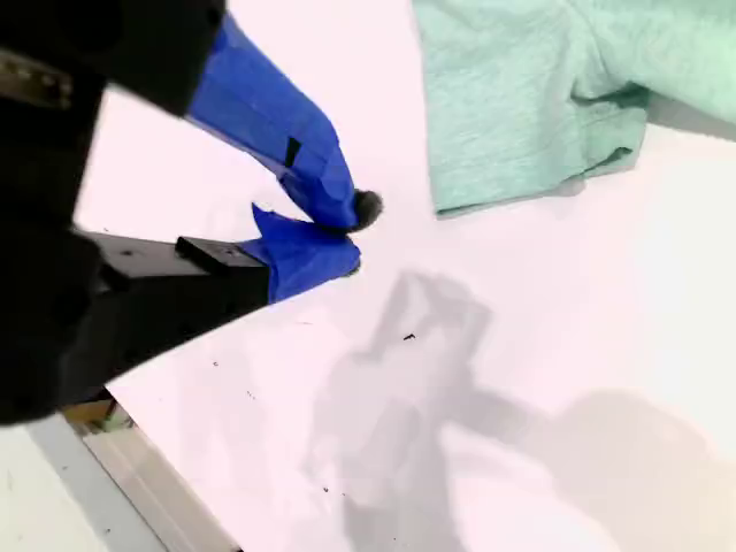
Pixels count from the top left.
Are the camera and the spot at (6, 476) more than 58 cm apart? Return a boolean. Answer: False
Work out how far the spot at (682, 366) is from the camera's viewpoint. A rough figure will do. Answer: Roughly 14 cm from the viewpoint.
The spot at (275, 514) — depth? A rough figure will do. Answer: 22 cm.
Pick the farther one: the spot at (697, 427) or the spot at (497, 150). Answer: Probably the spot at (497, 150).
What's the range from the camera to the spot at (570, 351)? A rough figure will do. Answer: Around 15 cm.
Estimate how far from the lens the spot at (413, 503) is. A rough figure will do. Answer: The camera is 18 cm from the spot at (413, 503).
